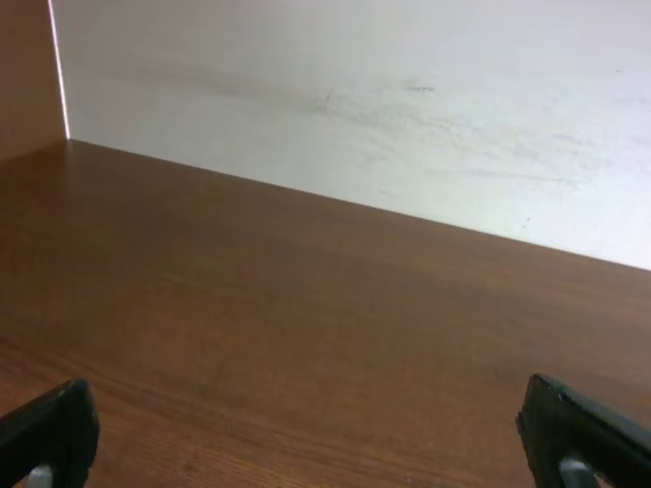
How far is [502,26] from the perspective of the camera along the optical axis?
1.662 feet

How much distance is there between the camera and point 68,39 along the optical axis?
0.644 metres

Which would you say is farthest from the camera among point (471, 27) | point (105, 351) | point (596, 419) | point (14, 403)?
point (471, 27)

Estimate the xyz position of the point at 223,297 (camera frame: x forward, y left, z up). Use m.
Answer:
(0.403, 0.095, -0.049)

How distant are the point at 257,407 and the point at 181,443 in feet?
0.180

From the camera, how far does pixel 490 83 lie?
53.5 cm

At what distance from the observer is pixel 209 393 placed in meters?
0.305

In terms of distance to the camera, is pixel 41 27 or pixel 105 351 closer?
pixel 105 351

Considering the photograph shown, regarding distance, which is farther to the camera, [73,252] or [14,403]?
[73,252]

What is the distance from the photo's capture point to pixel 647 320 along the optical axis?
48.1 cm

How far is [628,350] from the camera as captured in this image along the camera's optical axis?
16.75 inches

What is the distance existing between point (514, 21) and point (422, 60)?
0.108 metres

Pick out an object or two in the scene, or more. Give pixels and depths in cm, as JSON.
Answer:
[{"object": "white wall", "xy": [421, 95], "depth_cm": 56.0}]

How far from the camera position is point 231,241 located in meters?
0.493

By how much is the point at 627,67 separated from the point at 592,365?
0.336 m

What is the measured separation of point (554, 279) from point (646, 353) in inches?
4.90

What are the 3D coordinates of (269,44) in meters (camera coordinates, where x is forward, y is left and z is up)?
(0.577, 0.075, 0.264)

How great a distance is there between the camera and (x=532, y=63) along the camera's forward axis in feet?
1.692
